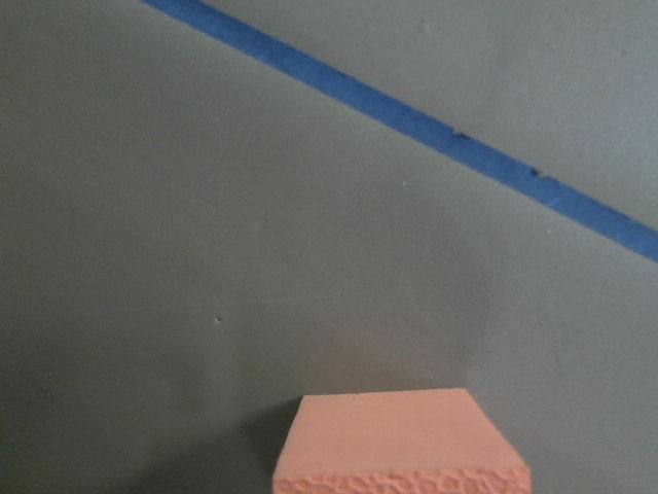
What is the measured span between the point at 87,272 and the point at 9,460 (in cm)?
7.9

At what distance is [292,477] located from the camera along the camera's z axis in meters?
0.11

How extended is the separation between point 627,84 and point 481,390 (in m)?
0.12

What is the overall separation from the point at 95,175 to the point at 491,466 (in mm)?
162

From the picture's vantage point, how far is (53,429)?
18.0 cm

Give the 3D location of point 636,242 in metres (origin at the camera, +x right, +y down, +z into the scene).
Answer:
(0.108, -0.003, 0.168)

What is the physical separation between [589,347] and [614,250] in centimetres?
3.5

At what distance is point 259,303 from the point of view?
17.5cm

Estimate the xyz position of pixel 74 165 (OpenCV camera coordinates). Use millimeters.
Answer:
(-95, -32, 178)

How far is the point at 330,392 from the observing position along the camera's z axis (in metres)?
0.17

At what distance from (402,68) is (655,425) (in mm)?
155

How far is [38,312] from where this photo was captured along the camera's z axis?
0.590 feet

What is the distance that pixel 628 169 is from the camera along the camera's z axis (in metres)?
0.17

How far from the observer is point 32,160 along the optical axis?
179 mm

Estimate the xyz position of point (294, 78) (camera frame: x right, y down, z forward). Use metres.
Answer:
(-0.013, -0.062, 0.174)

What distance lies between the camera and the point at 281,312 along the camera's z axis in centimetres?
17.5

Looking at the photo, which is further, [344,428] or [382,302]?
[382,302]

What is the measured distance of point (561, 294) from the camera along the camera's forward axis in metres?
0.17

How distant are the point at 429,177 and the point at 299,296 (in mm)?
64

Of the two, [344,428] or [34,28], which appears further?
[34,28]

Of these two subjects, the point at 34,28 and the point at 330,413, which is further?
the point at 34,28
